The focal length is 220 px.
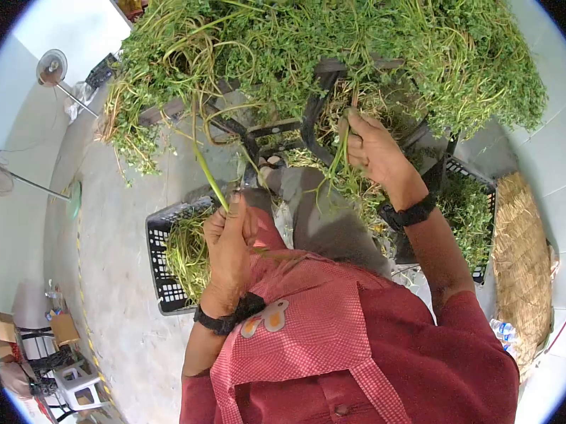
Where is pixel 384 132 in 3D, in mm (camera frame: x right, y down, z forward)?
(140, -112, 266)

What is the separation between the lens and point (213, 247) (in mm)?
245

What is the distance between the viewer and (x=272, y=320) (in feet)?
0.77

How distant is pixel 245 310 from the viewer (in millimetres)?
291

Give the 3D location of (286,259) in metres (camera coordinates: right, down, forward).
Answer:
(0.006, 0.092, 0.418)

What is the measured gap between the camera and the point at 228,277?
23.5 centimetres

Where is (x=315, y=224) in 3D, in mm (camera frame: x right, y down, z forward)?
(73, 27, 481)

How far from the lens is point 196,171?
4.045 ft

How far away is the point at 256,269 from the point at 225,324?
0.17m

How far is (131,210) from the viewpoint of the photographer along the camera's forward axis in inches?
49.29

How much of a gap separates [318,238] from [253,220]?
236mm

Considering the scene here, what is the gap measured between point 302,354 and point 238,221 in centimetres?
15.7

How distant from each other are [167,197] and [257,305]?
1.15m

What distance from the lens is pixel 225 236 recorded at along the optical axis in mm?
235

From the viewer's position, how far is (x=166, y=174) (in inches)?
48.06

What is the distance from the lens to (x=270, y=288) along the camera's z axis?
1.169 ft
